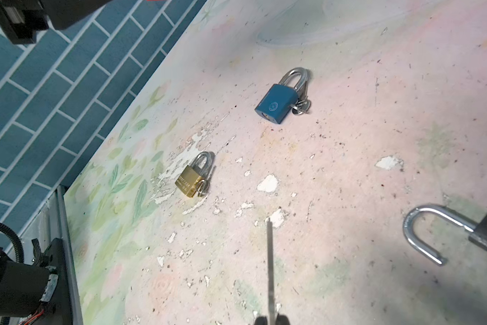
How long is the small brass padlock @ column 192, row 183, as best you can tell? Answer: 5.6 centimetres
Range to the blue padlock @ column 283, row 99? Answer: 24.6 centimetres
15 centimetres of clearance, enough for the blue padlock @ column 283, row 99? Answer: yes
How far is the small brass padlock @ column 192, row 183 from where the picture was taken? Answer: 27.5 centimetres
